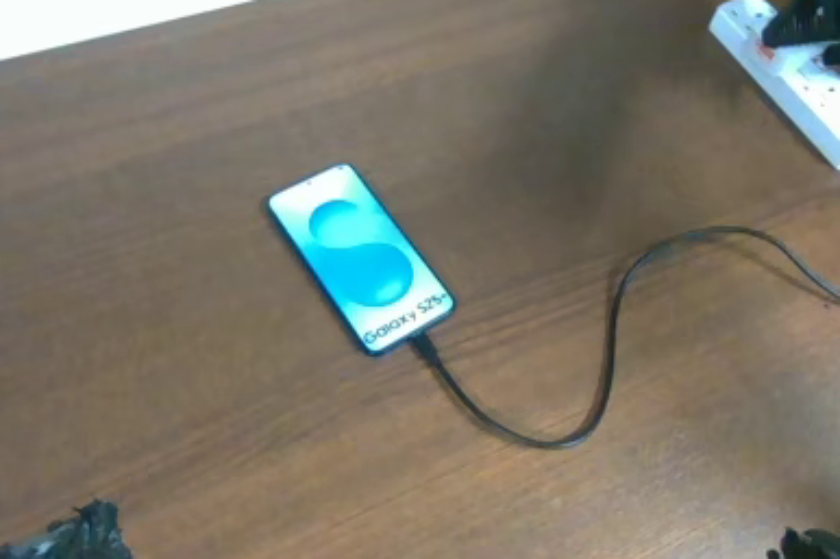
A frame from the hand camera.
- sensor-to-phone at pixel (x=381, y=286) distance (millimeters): 517
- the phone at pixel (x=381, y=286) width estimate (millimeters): 74
